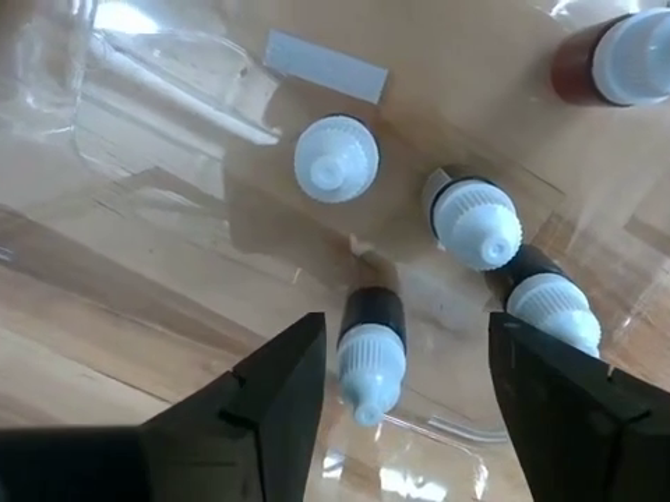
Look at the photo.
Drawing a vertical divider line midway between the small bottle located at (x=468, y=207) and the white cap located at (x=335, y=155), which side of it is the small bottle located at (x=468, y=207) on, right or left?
right
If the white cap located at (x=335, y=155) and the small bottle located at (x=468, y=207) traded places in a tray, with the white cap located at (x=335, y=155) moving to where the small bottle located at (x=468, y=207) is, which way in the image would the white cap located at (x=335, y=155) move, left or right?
right
